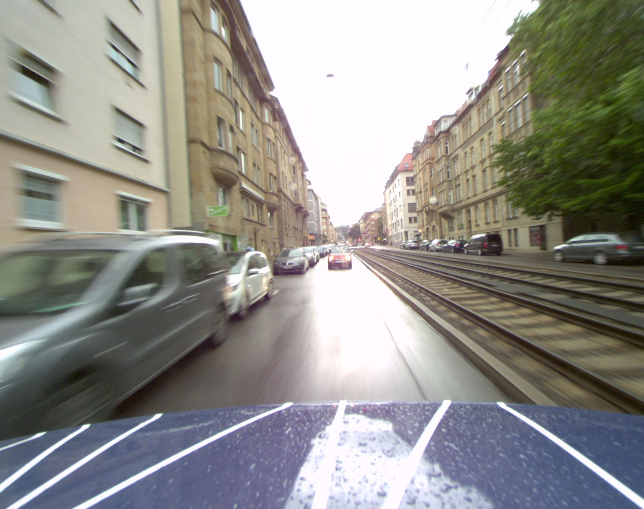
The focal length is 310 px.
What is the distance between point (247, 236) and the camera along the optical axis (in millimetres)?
21699

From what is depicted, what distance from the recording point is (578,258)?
1411cm

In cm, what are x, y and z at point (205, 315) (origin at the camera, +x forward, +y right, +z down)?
(461, -166, 88)

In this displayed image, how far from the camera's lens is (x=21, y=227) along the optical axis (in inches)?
282

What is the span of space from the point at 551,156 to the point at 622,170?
10.1 ft

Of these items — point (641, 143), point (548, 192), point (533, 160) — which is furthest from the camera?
point (533, 160)

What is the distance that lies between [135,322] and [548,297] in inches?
313

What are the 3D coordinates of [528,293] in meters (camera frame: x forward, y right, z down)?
(7.37, 5.18, 0.98)

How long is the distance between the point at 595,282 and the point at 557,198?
31.4ft

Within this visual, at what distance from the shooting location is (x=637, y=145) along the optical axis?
1178 cm

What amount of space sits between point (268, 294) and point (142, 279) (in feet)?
13.0

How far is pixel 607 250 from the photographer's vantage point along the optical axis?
491 inches

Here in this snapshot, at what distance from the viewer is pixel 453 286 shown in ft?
32.5

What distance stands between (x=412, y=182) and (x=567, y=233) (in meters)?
58.5

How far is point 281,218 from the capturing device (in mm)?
36507

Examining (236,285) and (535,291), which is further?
(535,291)

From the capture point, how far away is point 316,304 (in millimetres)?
8644

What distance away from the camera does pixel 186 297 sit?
4101 millimetres

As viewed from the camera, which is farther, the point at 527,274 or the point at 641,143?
the point at 641,143

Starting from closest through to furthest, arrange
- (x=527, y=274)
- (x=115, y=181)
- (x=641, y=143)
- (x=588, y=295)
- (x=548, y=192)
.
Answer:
(x=588, y=295), (x=115, y=181), (x=527, y=274), (x=641, y=143), (x=548, y=192)

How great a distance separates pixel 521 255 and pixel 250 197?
21.0 metres

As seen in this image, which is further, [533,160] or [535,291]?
[533,160]

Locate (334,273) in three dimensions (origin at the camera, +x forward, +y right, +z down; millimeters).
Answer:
(17174, 745, 1073)
